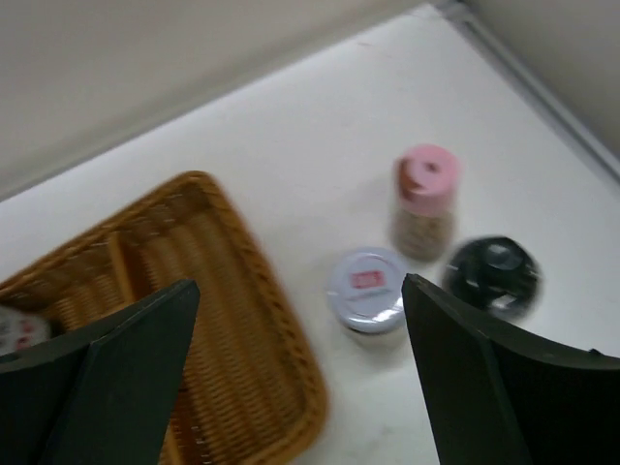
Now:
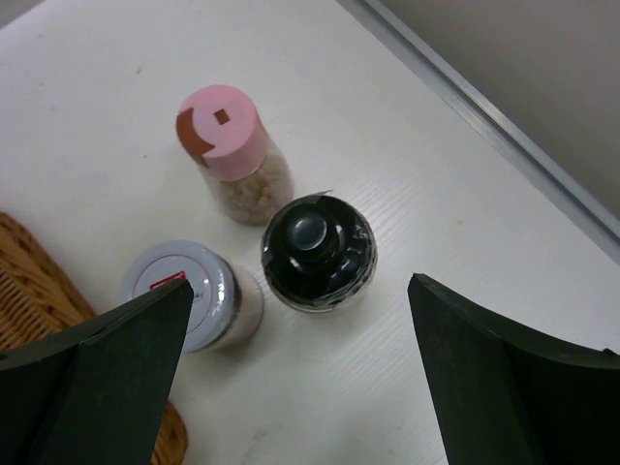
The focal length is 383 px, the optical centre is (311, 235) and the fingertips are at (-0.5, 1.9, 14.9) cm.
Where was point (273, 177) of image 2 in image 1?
[442, 225]
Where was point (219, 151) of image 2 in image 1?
[425, 191]
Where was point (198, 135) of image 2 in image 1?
[412, 176]
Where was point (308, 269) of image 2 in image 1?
[482, 288]
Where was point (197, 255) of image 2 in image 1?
[390, 261]
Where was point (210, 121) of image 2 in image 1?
[423, 169]
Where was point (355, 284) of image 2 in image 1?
[517, 309]
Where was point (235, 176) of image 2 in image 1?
[428, 213]
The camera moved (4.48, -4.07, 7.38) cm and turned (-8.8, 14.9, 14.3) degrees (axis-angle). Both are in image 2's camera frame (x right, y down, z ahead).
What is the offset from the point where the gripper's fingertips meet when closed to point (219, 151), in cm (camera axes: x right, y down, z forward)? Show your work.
Same point in image 1: (425, 191)
Lens distortion: small
With the camera's turn undone = (425, 191) rotated by (8.8, -14.9, -14.3) degrees = (304, 118)
Parallax in x = 304 - 219 = 85 px
Pixels from centre = 304 - 311 = -7 px
Depth = (focal length × move right - pixels from centre × move ahead) / parallax = (383 × 4.48 - (-7) × 7.38) / 85 = (1715.84 - (-51.66)) / 85 = 1767.5 / 85 = 20.8 cm
Right of the camera = (x - centre x) × depth / focal length = (219 - 311) × 20.8 / 383 = -5.0 cm
Down from the camera = (y - centre y) × depth / focal length = (151 - 235) × 20.8 / 383 = -4.6 cm
Offset = (right, down, depth) - fingertips = (-5.0, -4.6, 20.8) - (-0.5, 1.9, 14.9) = (-4.5, -6.5, 5.9) cm
Would the fingertips close on that exact spot? no
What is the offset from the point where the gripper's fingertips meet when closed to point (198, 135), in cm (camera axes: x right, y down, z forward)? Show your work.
Same point in image 1: (412, 176)
Lens distortion: small
With the camera's turn undone = (412, 176) rotated by (8.8, -14.9, -14.3) degrees = (288, 105)
Parallax in x = 288 - 198 = 90 px
Pixels from centre = 288 - 311 = -23 px
Depth = (focal length × move right - pixels from centre × move ahead) / parallax = (383 × 4.48 - (-23) × 7.38) / 90 = (1715.84 - (-169.74)) / 90 = 1885.58 / 90 = 21.0 cm
Right of the camera ≈ -6.3 cm
Down from the camera ≈ -5.6 cm
Offset = (right, down, depth) - fingertips = (-6.3, -5.6, 21.0) - (-0.5, 1.9, 14.9) = (-5.8, -7.5, 6.1) cm
Would the fingertips close on that exact spot? no
